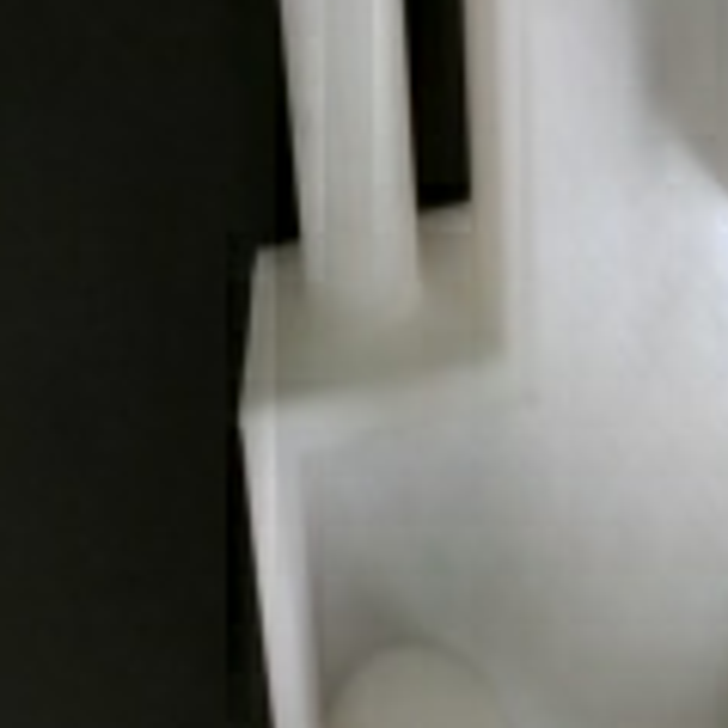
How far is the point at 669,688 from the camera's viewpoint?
0.510 ft

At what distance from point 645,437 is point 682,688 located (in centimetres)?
2.7

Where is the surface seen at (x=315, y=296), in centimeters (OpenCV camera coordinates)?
(-0.6, -0.5, 12.5)

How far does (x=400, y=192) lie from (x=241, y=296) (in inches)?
1.23

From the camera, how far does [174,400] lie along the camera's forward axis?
0.144 metres

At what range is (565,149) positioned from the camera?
0.441 ft

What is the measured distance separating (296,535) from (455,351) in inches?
1.13

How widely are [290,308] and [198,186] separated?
20 millimetres

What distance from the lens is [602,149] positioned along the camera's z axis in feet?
0.441

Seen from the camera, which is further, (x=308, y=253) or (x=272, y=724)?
(x=272, y=724)

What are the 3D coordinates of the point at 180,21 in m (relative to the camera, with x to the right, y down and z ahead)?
(-0.025, -0.026, 0.131)

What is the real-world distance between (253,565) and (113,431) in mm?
25

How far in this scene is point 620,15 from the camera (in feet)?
0.428

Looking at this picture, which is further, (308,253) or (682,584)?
(682,584)

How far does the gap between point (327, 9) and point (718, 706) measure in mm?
93

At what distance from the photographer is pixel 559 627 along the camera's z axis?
15.2 centimetres

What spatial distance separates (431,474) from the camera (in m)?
0.145

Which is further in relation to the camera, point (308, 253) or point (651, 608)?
point (651, 608)

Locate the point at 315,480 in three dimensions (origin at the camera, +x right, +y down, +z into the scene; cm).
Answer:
(-0.7, 1.0, 14.5)

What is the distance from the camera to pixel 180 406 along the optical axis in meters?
0.144

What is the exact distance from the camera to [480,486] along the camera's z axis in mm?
146
